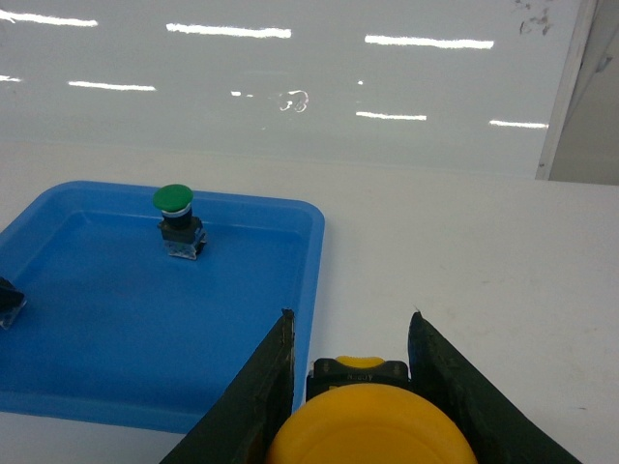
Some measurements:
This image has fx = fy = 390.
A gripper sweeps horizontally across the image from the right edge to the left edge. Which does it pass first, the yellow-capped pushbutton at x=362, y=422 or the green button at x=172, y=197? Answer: The yellow-capped pushbutton
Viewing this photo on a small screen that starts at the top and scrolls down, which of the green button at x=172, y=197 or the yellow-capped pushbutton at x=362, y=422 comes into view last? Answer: The yellow-capped pushbutton
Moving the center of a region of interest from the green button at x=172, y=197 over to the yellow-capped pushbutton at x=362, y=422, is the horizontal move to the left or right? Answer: Right
